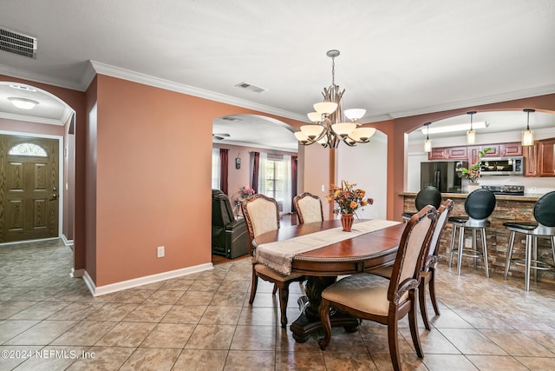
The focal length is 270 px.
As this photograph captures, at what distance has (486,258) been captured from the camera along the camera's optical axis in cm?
348

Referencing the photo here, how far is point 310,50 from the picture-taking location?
2.47 meters

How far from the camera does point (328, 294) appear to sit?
6.14 feet

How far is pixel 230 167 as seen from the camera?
8.23m

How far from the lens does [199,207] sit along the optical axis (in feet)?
12.0

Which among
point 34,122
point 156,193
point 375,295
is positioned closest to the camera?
point 375,295

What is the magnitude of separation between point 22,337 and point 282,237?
214 cm

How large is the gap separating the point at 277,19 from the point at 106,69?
1.98 metres

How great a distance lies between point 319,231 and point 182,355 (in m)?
1.48

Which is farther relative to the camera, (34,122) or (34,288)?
(34,122)

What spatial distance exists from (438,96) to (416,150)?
13.4 feet

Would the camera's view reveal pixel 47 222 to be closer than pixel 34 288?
No

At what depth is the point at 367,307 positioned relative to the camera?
1692 millimetres

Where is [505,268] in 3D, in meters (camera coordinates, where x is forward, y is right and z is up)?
(3.43, 2.90, -1.06)

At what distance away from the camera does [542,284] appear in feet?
10.6

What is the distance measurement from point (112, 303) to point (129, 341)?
2.67 ft

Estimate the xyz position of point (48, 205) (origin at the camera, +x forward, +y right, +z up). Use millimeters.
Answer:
(5422, -4620, -402)

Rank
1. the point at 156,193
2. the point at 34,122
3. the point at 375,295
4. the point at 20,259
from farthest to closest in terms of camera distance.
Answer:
1. the point at 34,122
2. the point at 20,259
3. the point at 156,193
4. the point at 375,295

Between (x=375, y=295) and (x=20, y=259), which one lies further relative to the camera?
(x=20, y=259)

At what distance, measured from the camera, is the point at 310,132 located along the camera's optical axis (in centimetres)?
267

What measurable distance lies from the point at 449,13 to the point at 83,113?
399cm

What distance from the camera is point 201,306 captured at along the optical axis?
2.62 meters

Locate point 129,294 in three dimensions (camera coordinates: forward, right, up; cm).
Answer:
(288, -158, -116)
